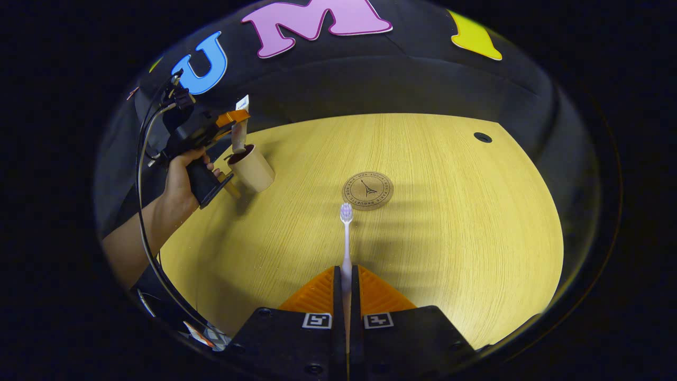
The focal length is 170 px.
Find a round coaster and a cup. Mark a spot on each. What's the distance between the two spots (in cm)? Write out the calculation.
Round coaster: pixel (367, 188), depth ≈ 29.7 cm
Cup: pixel (247, 164), depth ≈ 30.3 cm
Difference in the image plane ≈ 24.2 cm
Depth difference = 30.3 - 29.7 = 0.6 cm
Distance = √(difference in the image plane² + depth difference²) = √(24.2² + 0.6²) = 24.2 cm
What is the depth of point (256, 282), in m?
0.221
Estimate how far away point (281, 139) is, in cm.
50.4
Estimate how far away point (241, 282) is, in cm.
22.4
